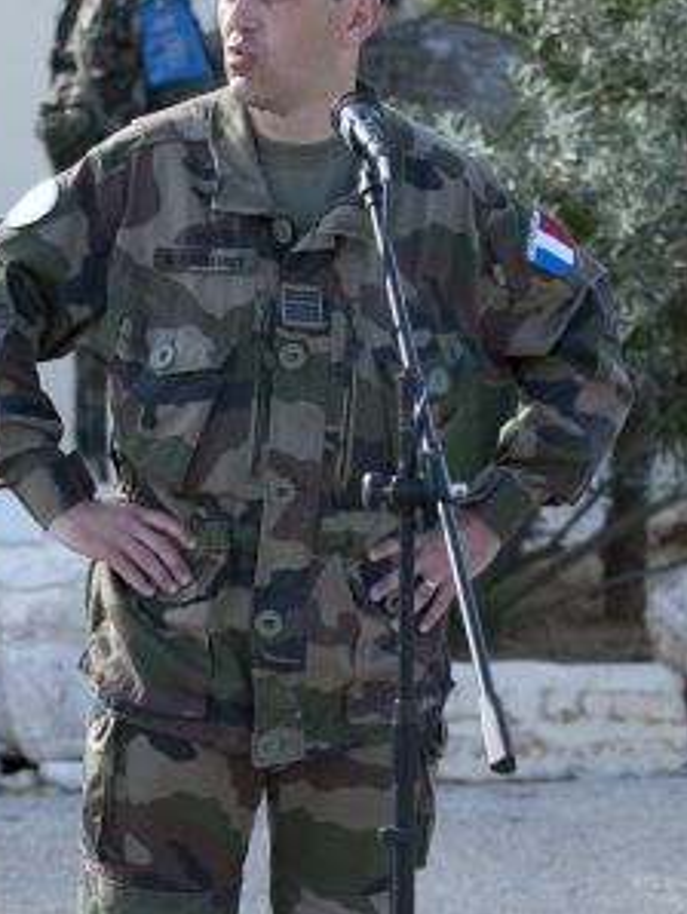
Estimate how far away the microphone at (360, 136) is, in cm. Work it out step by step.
Edge pixels: (338, 102), (390, 180)
Physical size parallel to the image plane ≈ 10.2 cm
Size in the image = √((390 − 338)² + (180 − 102)²) = 94 px
Focal length ≈ 3180 px
Depth = focal length × physical size / size in the image = 3180 × 10.2 / 94 = 345.1 cm
